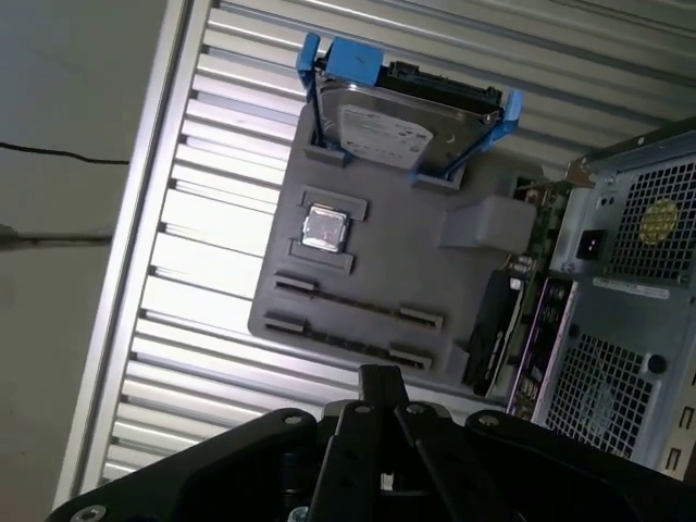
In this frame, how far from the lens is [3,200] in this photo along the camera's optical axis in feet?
3.697

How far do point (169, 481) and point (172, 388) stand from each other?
0.328 m

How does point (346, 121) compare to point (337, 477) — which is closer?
point (337, 477)

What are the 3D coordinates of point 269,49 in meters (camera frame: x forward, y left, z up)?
(0.368, 0.069, 0.187)

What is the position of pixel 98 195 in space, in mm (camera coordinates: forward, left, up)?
(1119, 658, 186)

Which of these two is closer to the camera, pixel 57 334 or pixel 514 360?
pixel 514 360

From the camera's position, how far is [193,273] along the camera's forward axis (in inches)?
14.81

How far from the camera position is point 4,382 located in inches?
46.05

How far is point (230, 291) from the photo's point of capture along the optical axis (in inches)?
14.87

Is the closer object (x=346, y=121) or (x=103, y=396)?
(x=346, y=121)

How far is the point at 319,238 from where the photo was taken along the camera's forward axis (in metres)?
0.357

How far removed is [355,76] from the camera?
0.699ft

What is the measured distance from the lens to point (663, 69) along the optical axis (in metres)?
0.371

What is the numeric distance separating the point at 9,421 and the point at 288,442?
1475mm

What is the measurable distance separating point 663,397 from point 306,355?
25.9cm

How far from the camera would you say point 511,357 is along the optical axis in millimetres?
383

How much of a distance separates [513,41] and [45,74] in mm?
1242

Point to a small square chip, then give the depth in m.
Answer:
(324, 228), 0.356 m

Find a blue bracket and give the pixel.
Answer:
(507, 119)
